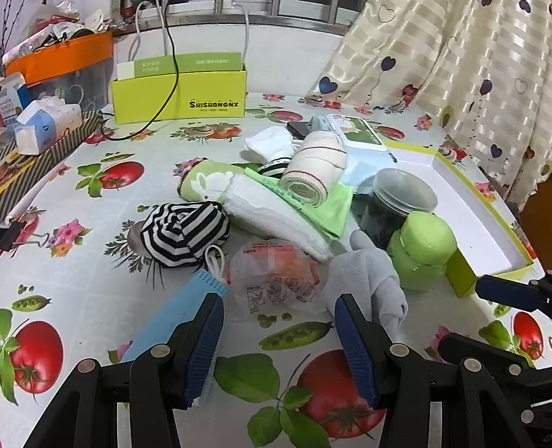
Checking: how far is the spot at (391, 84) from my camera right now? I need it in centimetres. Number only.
56.9
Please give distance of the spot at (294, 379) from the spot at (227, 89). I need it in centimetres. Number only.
47.2
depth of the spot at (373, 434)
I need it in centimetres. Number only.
12.3
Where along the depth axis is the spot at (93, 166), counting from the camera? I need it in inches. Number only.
12.5
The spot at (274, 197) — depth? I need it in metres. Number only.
0.216
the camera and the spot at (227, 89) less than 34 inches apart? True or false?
true
